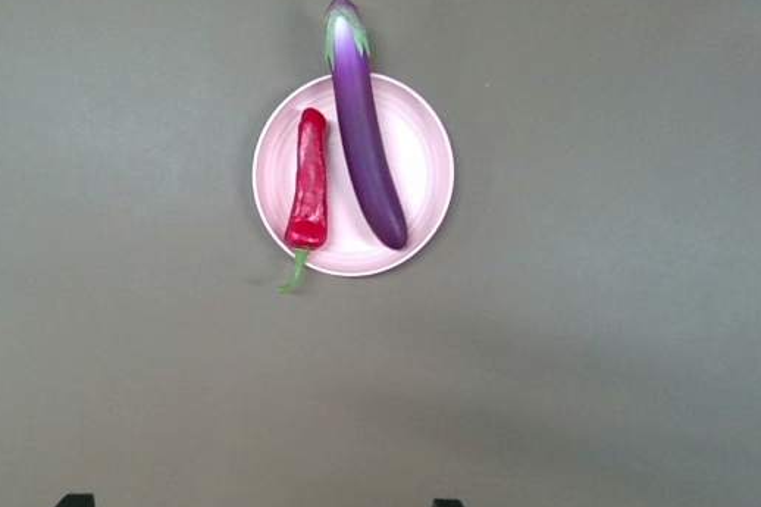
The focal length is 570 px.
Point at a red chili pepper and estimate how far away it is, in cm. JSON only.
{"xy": [306, 229], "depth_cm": 55.9}
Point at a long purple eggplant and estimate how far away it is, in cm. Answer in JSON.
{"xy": [345, 46], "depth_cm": 50.0}
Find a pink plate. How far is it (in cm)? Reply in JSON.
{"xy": [415, 134], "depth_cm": 56.1}
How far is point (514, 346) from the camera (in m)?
0.603
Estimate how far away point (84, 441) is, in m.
0.648
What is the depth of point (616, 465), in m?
0.614
